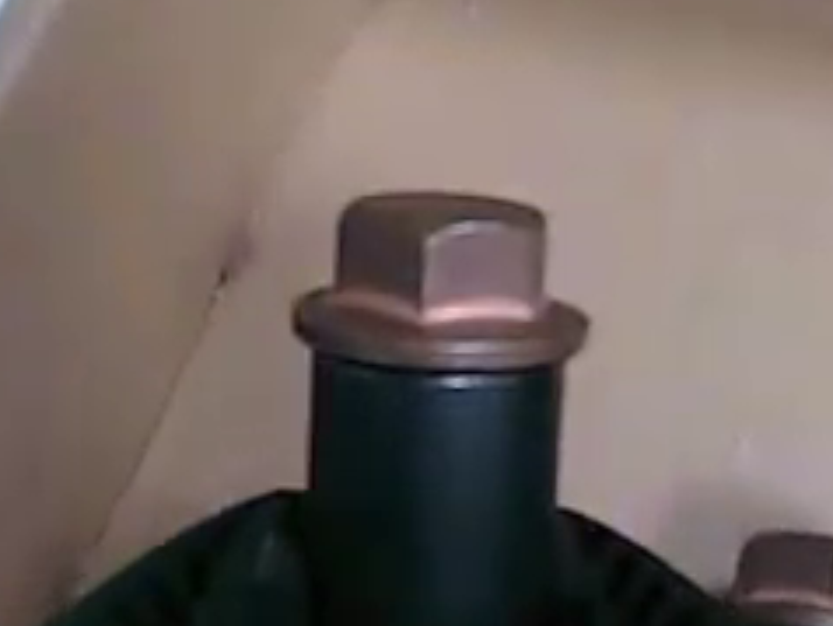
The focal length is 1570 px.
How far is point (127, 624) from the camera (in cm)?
11.7
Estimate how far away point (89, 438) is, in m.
0.185
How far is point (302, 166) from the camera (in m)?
0.208
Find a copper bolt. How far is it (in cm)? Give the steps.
Pixel: (439, 271)
Endpoints: (441, 194), (441, 368)
Apparent size = 368 − 194 = 174 px
Actual size ≈ 1.4 cm
Depth = focal length × actual size ÷ apparent size = 1570 × 1.4 ÷ 174 = 12.6 cm
